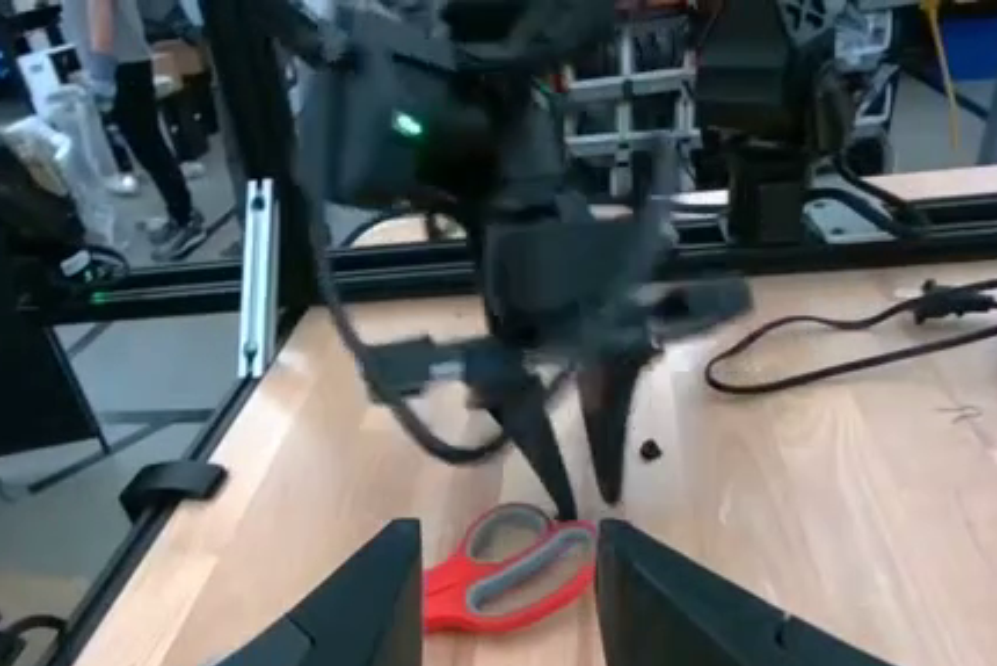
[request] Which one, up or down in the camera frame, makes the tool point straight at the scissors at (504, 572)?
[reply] Down
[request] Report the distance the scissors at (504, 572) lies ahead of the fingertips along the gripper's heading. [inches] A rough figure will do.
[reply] 8 inches
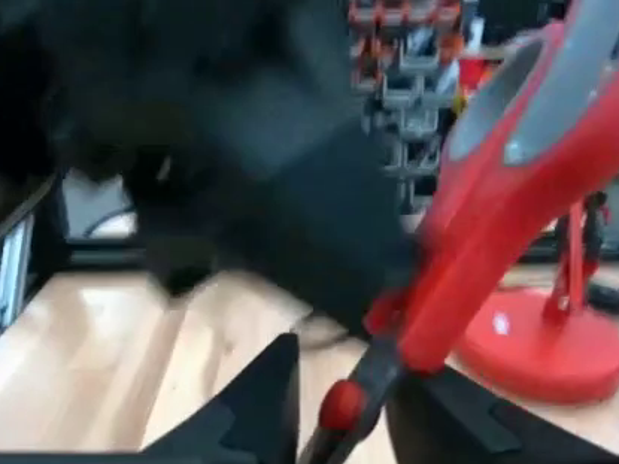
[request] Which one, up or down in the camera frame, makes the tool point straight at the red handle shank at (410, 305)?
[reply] Up
